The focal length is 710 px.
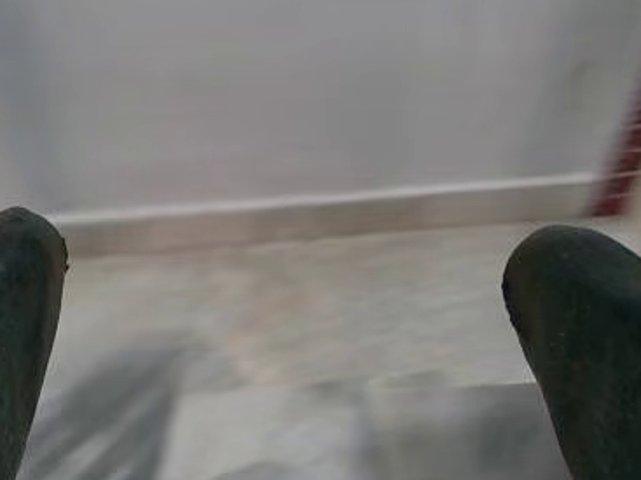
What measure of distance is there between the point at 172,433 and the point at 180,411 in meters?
0.035

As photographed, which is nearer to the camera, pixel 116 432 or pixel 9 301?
pixel 9 301

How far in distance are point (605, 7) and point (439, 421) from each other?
24.26 inches

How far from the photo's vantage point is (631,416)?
0.254 feet

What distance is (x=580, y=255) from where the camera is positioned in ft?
0.304

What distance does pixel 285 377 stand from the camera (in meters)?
1.016

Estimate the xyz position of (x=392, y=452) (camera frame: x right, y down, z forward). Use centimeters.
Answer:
(9.0, 27.7, 94.9)

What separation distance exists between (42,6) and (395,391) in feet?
2.307

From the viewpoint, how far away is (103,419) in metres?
0.955

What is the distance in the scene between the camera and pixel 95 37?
0.910 meters

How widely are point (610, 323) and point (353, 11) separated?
0.933 meters

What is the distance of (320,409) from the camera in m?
0.984

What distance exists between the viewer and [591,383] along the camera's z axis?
8.5 centimetres

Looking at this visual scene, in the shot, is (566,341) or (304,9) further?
(304,9)

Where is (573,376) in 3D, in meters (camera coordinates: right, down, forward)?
(0.030, 0.016, 0.089)

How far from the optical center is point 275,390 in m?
1.001

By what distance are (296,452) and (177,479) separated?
0.158 meters

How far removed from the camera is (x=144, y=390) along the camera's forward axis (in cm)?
99.0

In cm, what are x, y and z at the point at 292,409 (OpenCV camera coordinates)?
(-4.1, 23.3, 98.1)

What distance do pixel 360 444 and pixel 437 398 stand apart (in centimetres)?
12.9
